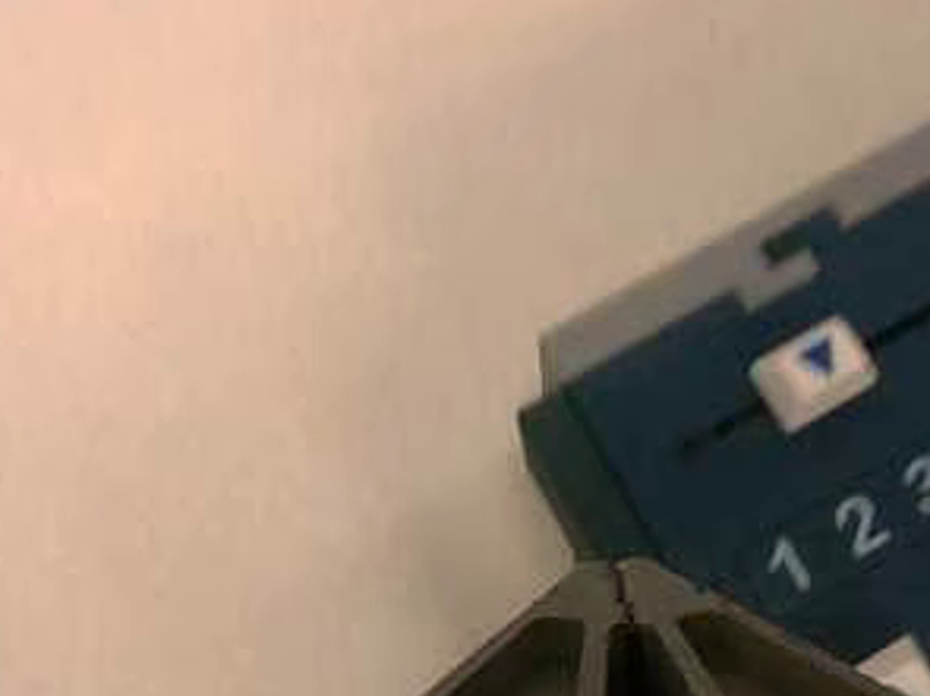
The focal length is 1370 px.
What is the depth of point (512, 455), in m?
0.339
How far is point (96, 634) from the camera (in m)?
0.332
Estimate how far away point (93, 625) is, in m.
0.333
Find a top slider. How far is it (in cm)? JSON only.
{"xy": [814, 373], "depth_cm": 23.9}
